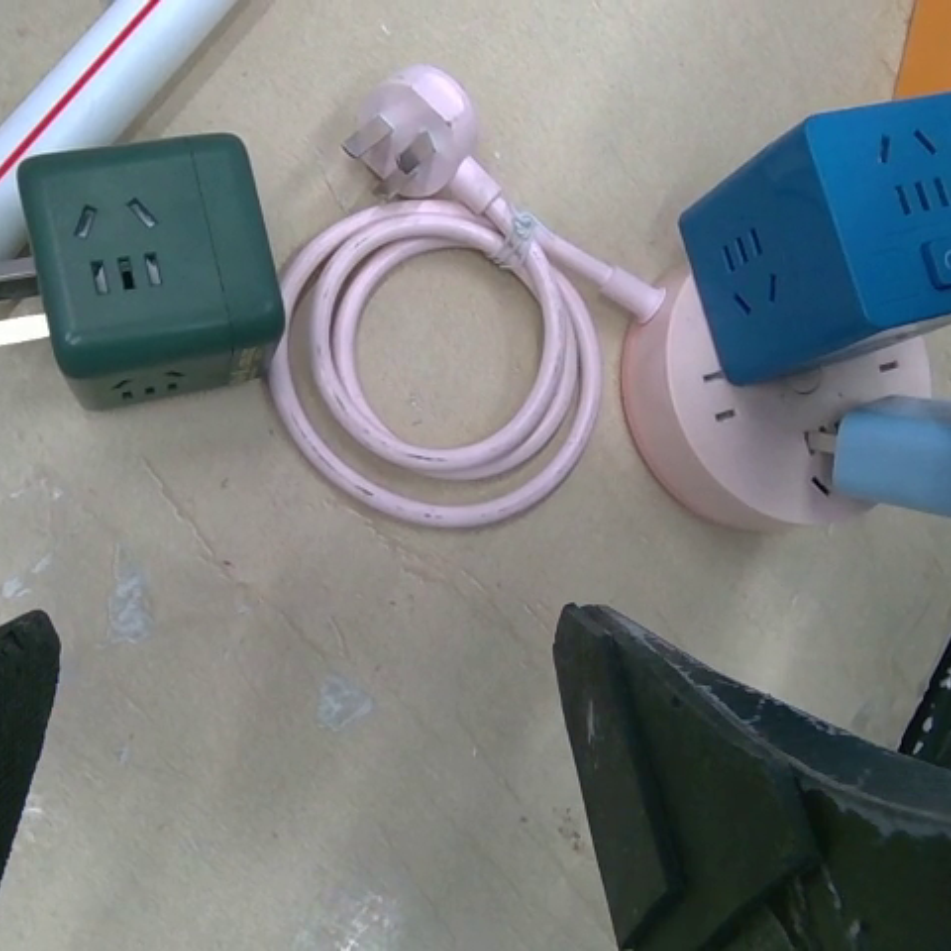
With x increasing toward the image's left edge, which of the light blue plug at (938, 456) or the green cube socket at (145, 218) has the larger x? the green cube socket
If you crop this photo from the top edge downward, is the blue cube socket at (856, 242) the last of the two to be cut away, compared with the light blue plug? no
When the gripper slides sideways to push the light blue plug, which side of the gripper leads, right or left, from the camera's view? right
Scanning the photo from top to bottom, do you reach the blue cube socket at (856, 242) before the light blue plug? yes
